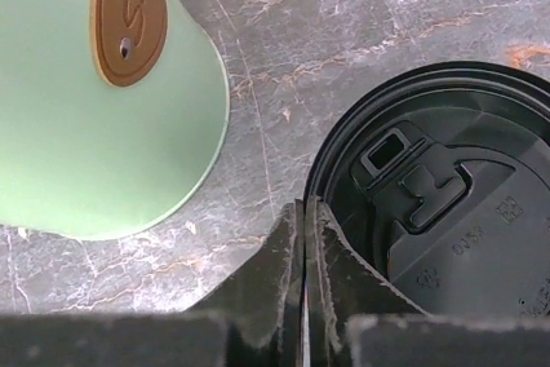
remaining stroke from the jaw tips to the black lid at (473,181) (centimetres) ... 1.8
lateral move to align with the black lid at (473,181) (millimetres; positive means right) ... 50
